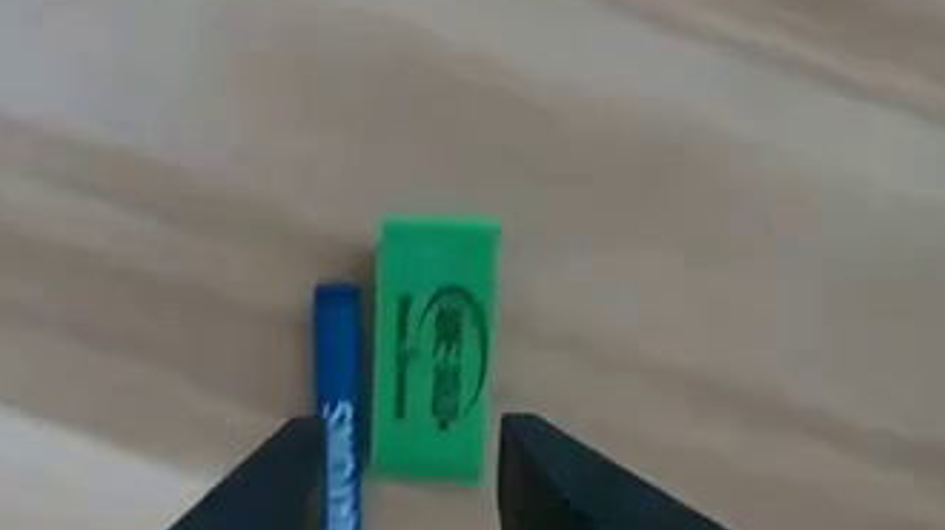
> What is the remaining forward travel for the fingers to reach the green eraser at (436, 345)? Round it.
approximately 5 cm
